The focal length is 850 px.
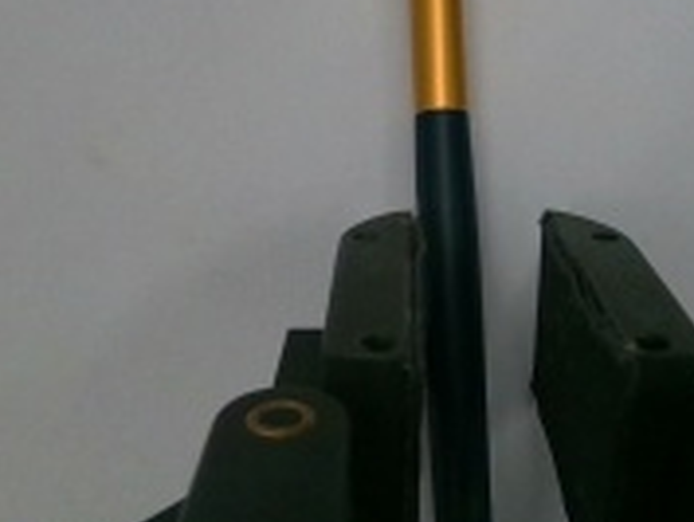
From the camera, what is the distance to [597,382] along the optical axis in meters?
0.08

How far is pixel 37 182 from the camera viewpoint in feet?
0.41

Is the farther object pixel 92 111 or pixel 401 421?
pixel 92 111

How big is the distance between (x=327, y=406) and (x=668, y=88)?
0.246 feet

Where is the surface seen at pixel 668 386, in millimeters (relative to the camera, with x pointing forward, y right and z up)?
(70, 27, -11)

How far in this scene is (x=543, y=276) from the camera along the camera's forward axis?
93 mm

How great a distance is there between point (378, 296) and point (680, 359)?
0.090 feet

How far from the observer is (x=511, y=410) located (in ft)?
0.36

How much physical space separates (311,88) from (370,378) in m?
0.06

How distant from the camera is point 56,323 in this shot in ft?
0.40

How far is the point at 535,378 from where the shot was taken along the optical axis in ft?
0.34

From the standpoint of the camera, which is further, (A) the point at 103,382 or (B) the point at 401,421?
(A) the point at 103,382

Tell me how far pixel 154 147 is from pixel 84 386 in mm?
35

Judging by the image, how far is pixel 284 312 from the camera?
0.12m

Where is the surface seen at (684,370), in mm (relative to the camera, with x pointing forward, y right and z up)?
(70, 28, -9)

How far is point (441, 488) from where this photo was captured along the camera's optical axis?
10.8 centimetres

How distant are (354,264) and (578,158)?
4.6 cm

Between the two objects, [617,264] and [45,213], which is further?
[45,213]

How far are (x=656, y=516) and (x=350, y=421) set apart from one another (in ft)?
0.09

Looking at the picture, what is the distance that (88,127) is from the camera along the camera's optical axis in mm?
126

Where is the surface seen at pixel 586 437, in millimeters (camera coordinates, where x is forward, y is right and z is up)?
(80, 23, -17)
